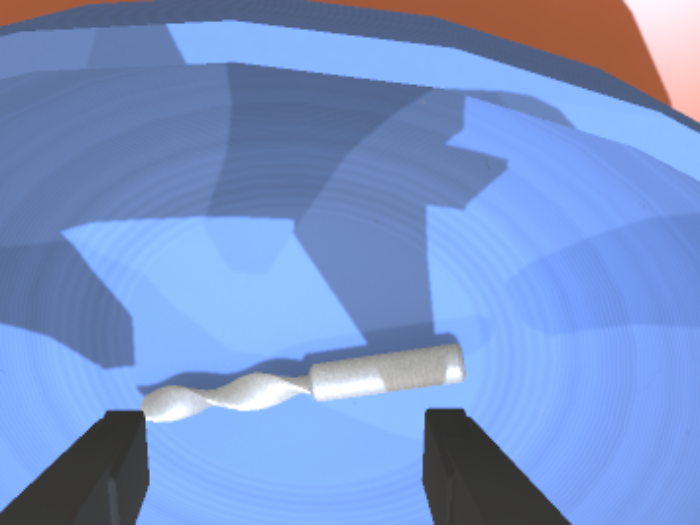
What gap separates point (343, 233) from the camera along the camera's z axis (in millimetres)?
143

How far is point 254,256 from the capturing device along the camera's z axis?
14.7 cm

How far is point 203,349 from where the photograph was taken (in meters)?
0.160

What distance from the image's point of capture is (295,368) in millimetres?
162

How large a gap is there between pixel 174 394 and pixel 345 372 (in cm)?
3.7

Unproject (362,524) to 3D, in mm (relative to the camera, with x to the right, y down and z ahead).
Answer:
(3, 61, 185)

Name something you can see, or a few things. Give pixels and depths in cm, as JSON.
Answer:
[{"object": "bowl", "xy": [288, 246], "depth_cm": 14.5}]

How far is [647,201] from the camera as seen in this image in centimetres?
10.8

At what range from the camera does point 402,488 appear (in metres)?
0.180

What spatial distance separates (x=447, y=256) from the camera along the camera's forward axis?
14.5 cm

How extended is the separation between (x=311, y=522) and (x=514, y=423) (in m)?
0.055

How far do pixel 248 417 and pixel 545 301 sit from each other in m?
0.067

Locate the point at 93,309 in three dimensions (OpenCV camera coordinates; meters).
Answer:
(-0.050, 0.009, 0.153)

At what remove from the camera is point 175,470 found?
17.9cm
